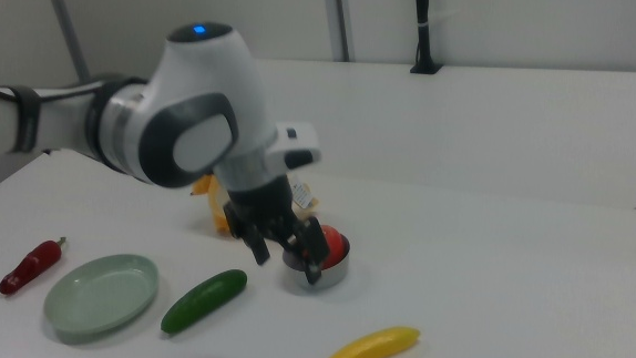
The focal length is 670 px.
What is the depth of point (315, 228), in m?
0.813
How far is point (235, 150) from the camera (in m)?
0.734
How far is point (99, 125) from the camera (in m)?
0.689
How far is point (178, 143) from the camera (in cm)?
65.2
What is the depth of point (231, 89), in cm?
69.4
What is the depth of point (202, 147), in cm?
67.2
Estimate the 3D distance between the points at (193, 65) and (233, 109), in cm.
6.2
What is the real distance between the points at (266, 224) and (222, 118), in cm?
19.8
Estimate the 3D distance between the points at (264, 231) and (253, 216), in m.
0.057
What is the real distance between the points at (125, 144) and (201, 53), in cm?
11.7
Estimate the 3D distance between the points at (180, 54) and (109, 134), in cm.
10.8
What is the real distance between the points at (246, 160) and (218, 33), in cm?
14.0
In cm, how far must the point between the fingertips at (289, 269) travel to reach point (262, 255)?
4.6
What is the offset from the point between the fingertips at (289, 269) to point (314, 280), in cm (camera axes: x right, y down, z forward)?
3.4, 1.1, -3.5
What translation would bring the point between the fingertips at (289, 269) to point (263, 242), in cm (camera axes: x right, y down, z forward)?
-3.7, -3.7, 1.2
